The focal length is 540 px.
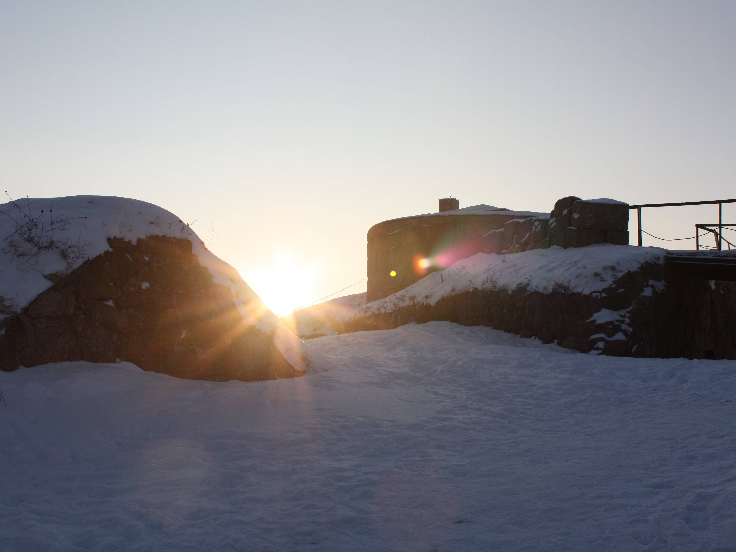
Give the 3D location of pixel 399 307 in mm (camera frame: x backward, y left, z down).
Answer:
(-14734, -870, 878)

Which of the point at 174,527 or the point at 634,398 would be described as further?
the point at 634,398

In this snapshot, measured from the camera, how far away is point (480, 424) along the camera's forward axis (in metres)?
5.36

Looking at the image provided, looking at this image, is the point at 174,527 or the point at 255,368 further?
the point at 255,368

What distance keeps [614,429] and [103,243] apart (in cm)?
566

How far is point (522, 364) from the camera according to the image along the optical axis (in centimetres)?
836

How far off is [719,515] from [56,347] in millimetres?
5632

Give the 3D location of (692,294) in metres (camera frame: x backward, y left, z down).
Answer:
(-11.40, -6.85, 0.40)

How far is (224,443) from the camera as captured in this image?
15.2 feet

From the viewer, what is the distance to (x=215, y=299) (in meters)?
6.79

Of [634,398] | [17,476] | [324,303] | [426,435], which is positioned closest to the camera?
[17,476]

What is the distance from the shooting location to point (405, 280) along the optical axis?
19.5 metres

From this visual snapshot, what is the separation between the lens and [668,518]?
2987mm

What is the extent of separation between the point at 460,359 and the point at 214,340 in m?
4.10

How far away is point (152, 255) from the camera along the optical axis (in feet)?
21.0

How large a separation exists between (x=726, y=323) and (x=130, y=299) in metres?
12.4

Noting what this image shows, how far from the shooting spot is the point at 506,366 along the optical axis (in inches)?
327

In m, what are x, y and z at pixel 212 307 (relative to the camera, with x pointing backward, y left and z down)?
(-6.70, 1.95, 0.40)

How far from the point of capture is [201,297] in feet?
21.9

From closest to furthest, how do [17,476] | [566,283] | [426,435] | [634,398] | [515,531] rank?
[515,531] → [17,476] → [426,435] → [634,398] → [566,283]

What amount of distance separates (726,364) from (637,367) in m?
1.10

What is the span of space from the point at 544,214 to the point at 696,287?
5.90m

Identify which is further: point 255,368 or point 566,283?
point 566,283
